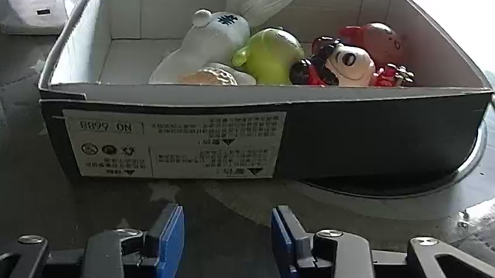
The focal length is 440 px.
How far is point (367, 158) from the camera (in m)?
0.264
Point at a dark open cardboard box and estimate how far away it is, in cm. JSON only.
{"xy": [265, 135], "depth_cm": 24.0}
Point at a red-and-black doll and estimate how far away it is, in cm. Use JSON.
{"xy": [348, 64], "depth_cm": 29.9}
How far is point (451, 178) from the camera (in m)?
0.281
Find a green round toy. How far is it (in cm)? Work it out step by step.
Position in the image: (272, 64)
Opposite edges: (247, 39), (288, 68)
Size in pixels = √((288 - 247)² + (68 - 39)²) = 50 px
Physical size ≈ 3.8 cm
Depth = focal length · physical size / size in pixels = 440 · 3.8 / 50 = 33.4 cm
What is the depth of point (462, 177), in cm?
28.1
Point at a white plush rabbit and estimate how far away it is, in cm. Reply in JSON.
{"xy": [218, 38], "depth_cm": 32.5}
